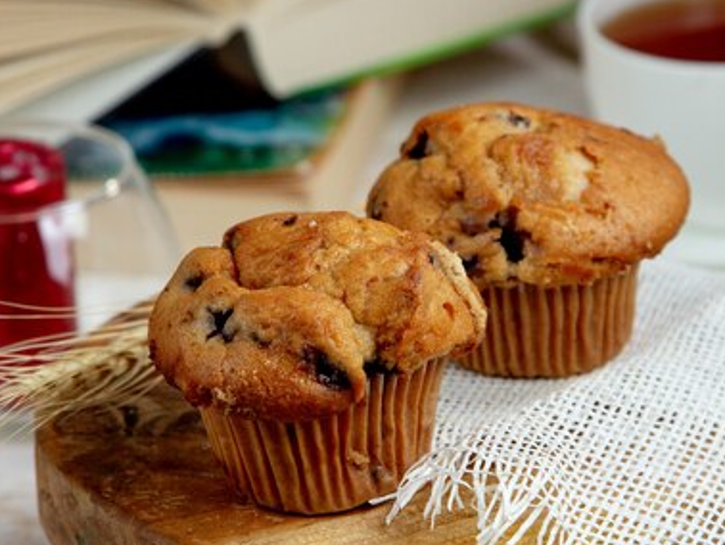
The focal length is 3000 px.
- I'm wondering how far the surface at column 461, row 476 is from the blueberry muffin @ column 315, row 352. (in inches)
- 2.0 inches
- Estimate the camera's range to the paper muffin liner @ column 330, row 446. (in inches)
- 26.3 inches
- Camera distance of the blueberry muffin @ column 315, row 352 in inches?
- 25.9 inches
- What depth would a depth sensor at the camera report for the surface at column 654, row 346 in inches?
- 29.1 inches
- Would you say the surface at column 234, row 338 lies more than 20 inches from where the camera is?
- yes
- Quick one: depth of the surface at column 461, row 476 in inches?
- 27.0 inches
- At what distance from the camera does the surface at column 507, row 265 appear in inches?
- 28.1 inches
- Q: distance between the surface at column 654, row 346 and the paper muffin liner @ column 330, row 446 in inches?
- 4.3 inches
